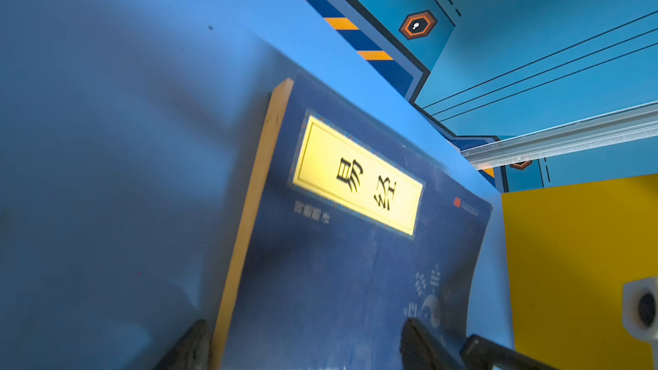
Question: Where would the yellow label be in the camera's coordinate system (x forward, y right, z down)? Give x, y, z in meters.
Answer: (0.133, 0.019, -0.001)

